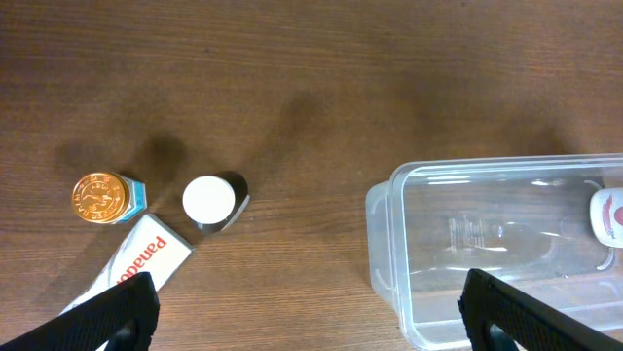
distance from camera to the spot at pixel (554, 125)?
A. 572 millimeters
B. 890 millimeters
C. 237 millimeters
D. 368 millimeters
D
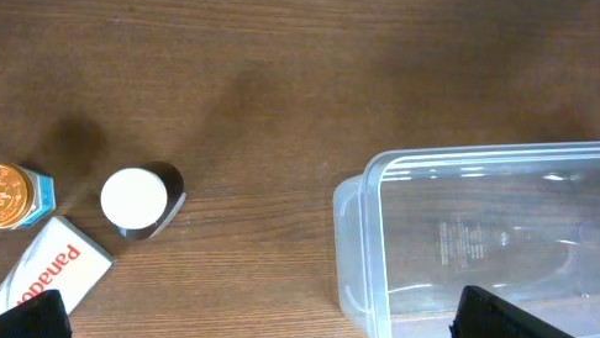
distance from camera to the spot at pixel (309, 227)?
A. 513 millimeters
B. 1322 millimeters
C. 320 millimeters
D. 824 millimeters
C
